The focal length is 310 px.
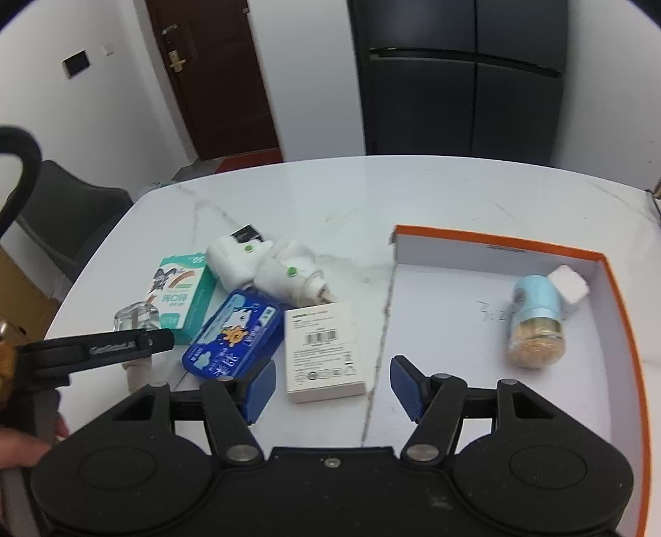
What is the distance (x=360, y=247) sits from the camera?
33.9cm

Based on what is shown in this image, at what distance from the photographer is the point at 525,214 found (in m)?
0.344

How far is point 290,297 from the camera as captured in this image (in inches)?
10.68

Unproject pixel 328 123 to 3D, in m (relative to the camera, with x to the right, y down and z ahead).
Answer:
(-0.020, -0.666, 1.106)

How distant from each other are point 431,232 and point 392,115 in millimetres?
1039

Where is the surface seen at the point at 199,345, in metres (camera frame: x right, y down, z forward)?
(-0.115, 0.047, 0.244)

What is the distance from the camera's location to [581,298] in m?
0.222

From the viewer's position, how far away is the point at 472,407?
0.280ft

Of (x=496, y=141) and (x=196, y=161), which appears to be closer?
(x=496, y=141)

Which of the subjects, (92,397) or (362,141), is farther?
(362,141)

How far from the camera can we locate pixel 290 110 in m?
1.072

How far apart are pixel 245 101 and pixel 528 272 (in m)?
2.177

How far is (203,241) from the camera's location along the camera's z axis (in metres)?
0.389

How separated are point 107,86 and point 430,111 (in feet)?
6.151

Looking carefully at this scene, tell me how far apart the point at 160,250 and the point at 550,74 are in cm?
142.9

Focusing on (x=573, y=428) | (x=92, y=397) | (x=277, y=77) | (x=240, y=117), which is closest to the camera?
(x=573, y=428)

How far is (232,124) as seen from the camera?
196.6 cm
